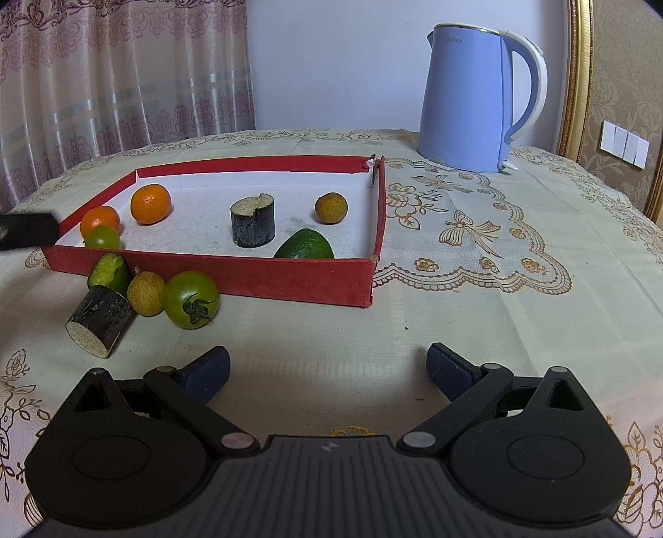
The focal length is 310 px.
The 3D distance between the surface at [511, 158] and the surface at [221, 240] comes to 53.0 centimeters.
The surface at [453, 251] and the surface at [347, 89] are 102.2 centimeters apart.
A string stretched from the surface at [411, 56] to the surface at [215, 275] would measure 103.6 centimeters.
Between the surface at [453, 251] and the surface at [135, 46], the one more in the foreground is the surface at [453, 251].
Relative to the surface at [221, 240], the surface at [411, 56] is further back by 57.5 centimeters.
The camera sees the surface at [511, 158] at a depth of 48.0 centimeters.
